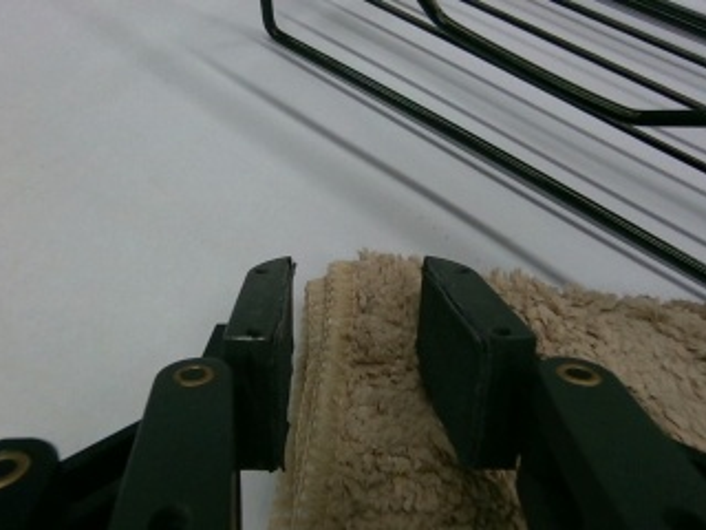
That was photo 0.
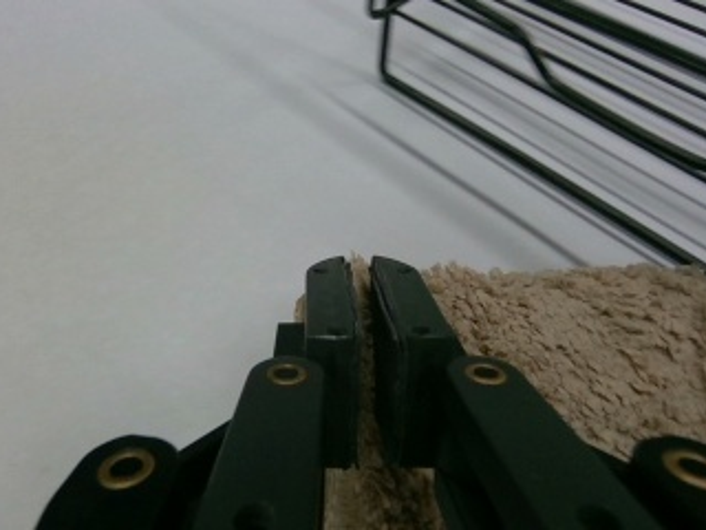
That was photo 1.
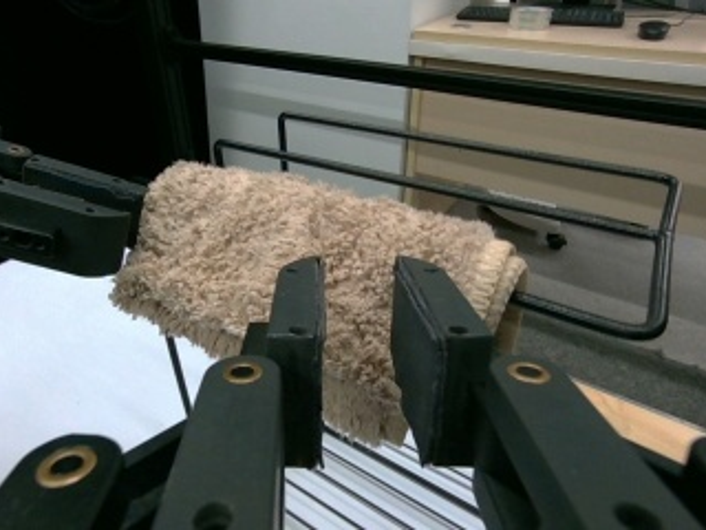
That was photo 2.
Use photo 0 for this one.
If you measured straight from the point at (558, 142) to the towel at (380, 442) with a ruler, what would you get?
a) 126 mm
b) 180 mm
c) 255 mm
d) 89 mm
a
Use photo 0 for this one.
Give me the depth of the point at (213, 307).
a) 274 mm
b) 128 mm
b
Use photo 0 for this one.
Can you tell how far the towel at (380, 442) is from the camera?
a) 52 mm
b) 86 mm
b
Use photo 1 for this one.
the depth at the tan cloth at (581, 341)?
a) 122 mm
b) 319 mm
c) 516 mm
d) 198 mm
a
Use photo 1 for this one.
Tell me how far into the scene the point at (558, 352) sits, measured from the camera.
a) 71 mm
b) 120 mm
b
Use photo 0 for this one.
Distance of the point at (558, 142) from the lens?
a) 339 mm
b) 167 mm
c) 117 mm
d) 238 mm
b
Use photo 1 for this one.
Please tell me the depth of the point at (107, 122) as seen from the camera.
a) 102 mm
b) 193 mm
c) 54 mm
b
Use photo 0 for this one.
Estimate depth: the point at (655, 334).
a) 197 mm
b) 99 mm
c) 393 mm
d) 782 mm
b
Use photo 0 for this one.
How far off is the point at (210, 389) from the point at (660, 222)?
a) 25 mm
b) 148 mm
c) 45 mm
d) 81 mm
b
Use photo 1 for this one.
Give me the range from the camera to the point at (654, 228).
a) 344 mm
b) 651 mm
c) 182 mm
c
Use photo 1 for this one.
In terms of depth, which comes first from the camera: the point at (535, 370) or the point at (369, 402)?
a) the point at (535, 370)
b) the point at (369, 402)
b
